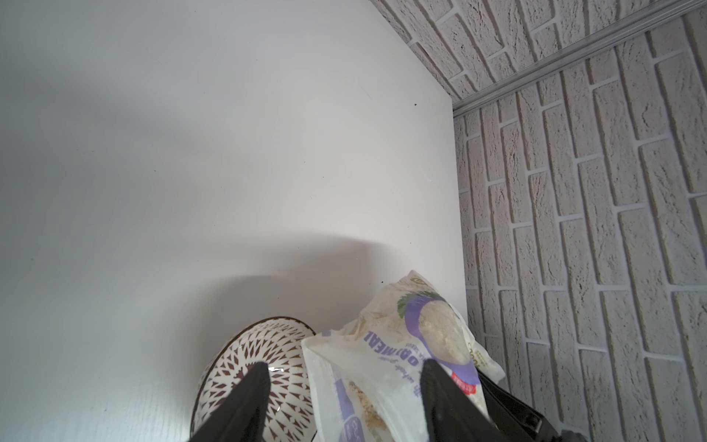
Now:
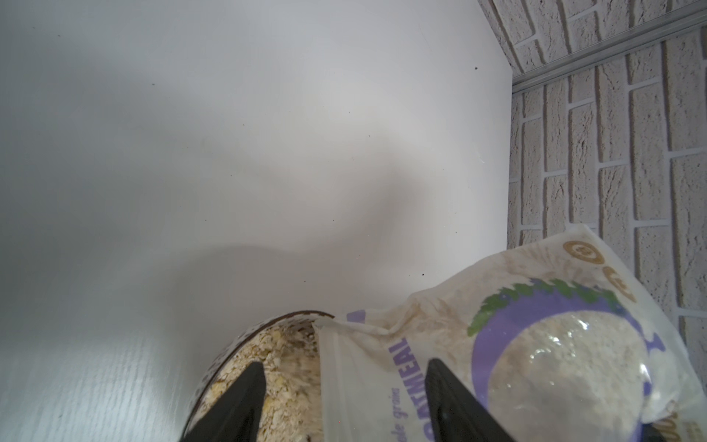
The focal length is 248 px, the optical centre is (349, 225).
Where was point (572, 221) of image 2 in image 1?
[513, 221]
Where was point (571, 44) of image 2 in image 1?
[494, 76]
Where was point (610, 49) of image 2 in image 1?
[524, 78]
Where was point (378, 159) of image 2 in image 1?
[332, 195]
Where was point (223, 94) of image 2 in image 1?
[205, 169]
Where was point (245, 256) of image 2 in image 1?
[229, 284]
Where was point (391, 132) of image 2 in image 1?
[342, 171]
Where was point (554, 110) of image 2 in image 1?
[489, 129]
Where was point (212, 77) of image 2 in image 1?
[196, 159]
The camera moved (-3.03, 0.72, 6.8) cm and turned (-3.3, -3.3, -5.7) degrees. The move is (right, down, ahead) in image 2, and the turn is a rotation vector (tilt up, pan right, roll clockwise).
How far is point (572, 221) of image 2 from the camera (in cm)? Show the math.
Same point in image 1: (513, 221)
Lens distortion: small
Without the rotation = (513, 221) rotated by (3.3, 3.3, 5.7) degrees = (535, 224)
Shift in x = 535 - 572 = -37 px
Pixels from centre = 535 - 349 = 186 px
Depth = (focal length * move right - pixels from centre * move ahead) / shift = (248 * (-3.03) - 186 * 6.8) / (-37) = (-751.44 - 1264.8) / (-37) = -2016.24 / (-37) = 54.5 cm
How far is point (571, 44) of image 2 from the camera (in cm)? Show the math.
Same point in image 1: (494, 76)
Lens distortion: small, but non-square pixels can throw off triangulation
Estimated depth ~ 53.9 cm
